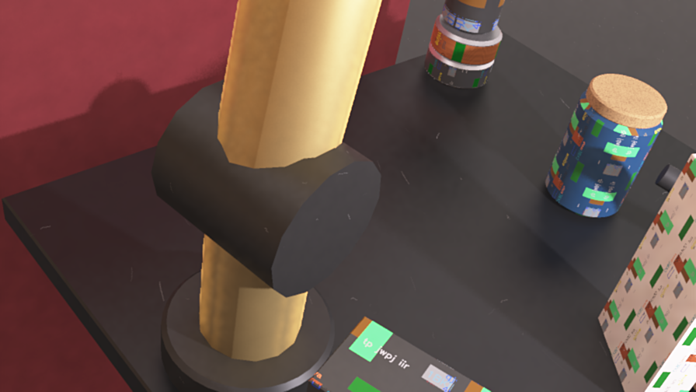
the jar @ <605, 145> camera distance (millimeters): 762
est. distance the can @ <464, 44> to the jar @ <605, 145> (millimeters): 244
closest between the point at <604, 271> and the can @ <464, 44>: point at <604, 271>
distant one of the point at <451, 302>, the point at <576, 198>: point at <576, 198>
